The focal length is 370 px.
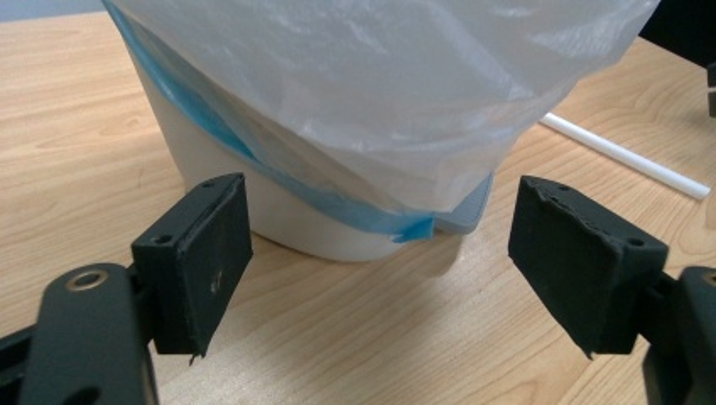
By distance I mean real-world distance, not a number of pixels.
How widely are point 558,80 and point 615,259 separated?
5.6 centimetres

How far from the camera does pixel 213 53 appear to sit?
8.9cm

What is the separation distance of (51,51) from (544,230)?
1.424 feet

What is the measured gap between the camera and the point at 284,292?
0.211 meters

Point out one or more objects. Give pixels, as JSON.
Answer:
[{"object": "clear plastic bag", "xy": [363, 93]}]

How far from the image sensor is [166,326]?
0.075 metres

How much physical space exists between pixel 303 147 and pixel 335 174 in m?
0.017

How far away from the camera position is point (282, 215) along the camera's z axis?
0.198m

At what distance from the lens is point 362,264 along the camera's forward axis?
0.229 meters

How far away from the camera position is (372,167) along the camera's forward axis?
0.404ft

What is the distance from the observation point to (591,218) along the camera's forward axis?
0.266 feet

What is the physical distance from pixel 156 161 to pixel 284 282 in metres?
0.137

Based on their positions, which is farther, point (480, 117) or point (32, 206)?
point (32, 206)

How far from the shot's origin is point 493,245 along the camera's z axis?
0.250m

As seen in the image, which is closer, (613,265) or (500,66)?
(613,265)

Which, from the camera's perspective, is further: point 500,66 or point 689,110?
point 689,110

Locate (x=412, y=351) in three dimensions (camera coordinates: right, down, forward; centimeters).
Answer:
(3.0, 8.1, 19.8)

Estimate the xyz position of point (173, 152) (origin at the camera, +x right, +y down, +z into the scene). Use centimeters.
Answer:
(-10.8, -2.9, 21.3)
